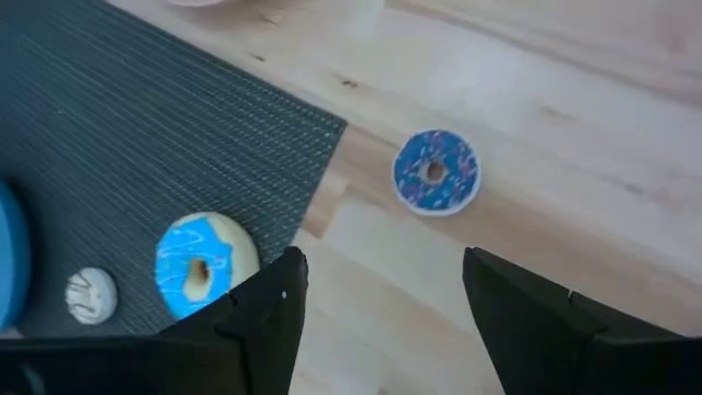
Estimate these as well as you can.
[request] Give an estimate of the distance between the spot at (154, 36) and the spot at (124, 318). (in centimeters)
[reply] approx. 25.1 centimeters
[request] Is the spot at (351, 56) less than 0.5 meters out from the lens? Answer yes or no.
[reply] yes
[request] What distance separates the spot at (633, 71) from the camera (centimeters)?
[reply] approx. 17.5 centimeters
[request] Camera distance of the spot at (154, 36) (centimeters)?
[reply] approx. 29.8 centimeters
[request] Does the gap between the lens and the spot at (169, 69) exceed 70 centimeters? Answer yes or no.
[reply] no
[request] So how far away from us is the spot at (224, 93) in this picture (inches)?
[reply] approx. 10.7 inches
